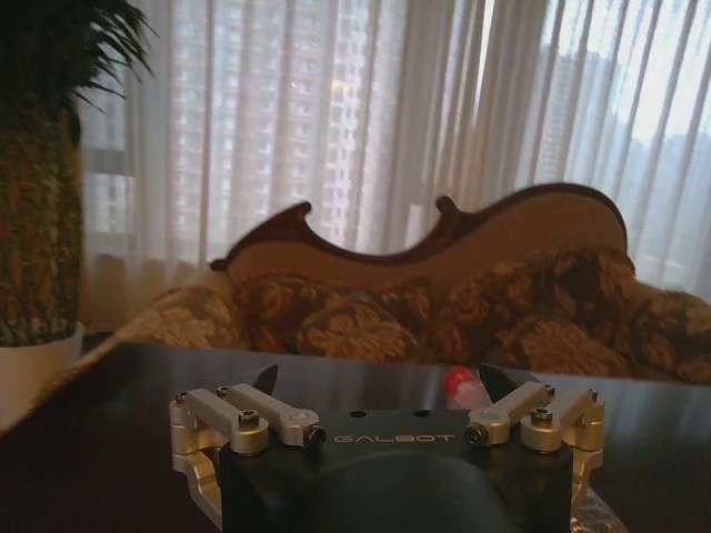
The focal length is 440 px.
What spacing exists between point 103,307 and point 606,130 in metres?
2.763

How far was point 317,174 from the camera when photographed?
2185 millimetres

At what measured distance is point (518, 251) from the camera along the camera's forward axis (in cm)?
163.5

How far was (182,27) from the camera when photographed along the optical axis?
1.998 meters

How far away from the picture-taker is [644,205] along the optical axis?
2299 mm

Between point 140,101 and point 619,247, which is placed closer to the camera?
point 619,247

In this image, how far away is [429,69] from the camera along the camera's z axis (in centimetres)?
211.4

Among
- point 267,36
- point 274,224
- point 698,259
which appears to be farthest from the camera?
point 698,259

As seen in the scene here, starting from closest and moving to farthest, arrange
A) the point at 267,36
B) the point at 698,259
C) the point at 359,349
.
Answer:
1. the point at 359,349
2. the point at 267,36
3. the point at 698,259

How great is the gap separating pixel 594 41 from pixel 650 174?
73.8cm

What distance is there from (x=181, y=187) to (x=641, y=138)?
2349mm

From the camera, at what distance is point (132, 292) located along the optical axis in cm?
228.1

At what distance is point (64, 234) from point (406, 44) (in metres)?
1.673

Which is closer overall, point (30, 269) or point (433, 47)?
point (30, 269)

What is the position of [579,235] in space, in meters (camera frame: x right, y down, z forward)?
(0.856, -0.131, 1.654)

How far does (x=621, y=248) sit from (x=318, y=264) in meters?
1.181

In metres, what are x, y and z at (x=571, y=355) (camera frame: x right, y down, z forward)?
(0.661, 0.260, 1.321)

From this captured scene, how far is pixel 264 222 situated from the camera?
1653 mm

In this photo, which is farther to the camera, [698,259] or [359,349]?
[698,259]

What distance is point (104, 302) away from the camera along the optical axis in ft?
7.499

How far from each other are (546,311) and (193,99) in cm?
180.3

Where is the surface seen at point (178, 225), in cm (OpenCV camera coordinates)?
(-88.5, -22.4, 219.6)

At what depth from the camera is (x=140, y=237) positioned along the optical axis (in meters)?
2.213
